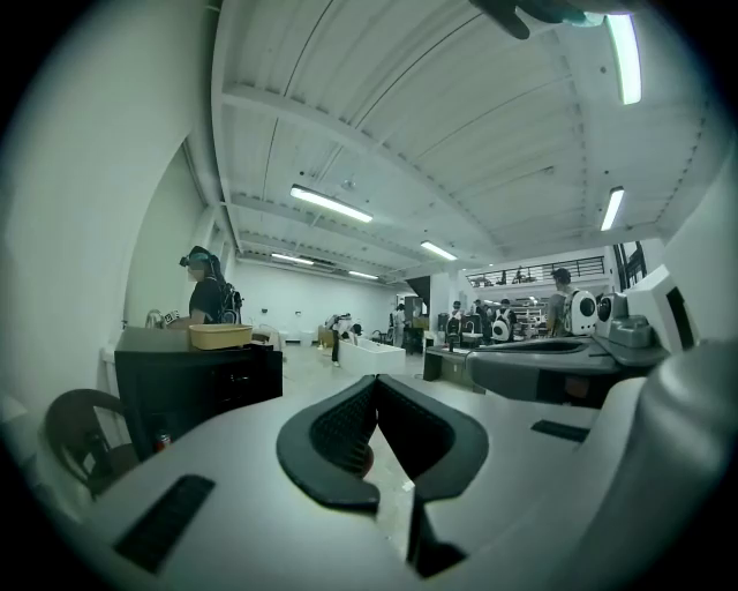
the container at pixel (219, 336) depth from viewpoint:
33.0 cm
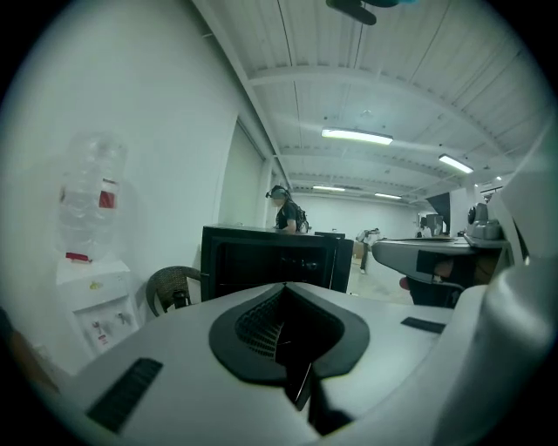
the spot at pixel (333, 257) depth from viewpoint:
37.5 cm
